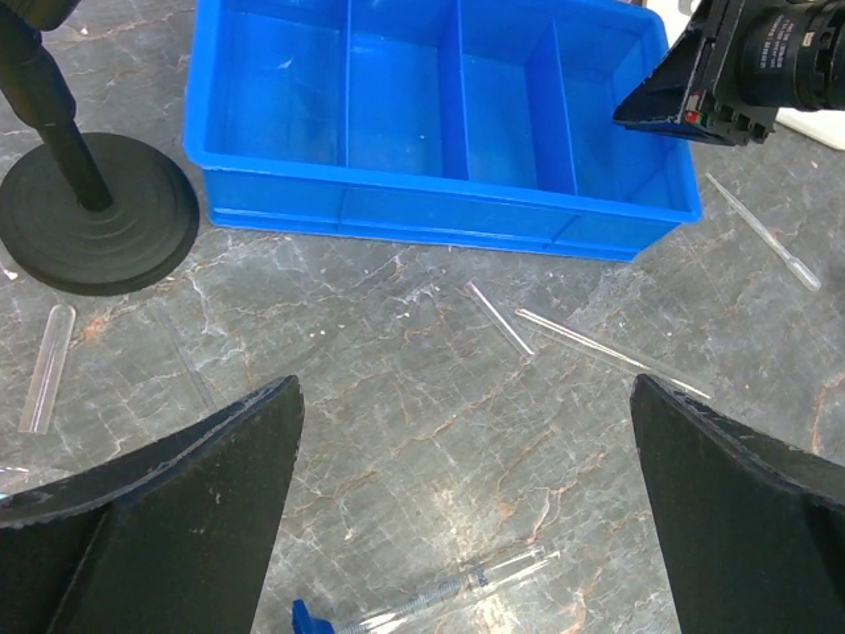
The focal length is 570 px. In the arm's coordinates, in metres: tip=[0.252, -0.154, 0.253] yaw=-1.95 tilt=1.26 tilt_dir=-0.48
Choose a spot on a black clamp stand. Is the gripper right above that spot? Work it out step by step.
Black clamp stand: at (97, 210)
Where the gripper would land: (353, 476)
Gap right in the image ≈ -0.170 m
Gap up in the image ≈ 0.151 m
Image right, in the arm's axes = (cos(yaw), sin(yaw)) = (cos(-1.95), sin(-1.95)) = (-0.370, -0.929)
Image up, in the arm's axes = (-sin(yaw), cos(yaw)) = (0.929, -0.370)
Move = gap right × image right + gap up × image up = -0.170 × (-0.370, -0.929) + 0.151 × (0.929, -0.370) = (0.203, 0.102) m
Target = tip + move = (0.252, -0.154) + (0.203, 0.102) = (0.455, -0.052) m
Distance to move = √(0.203² + 0.102²) = 0.227 m
Lined up (within 0.02 m)? 0.227 ≥ 0.02, so no
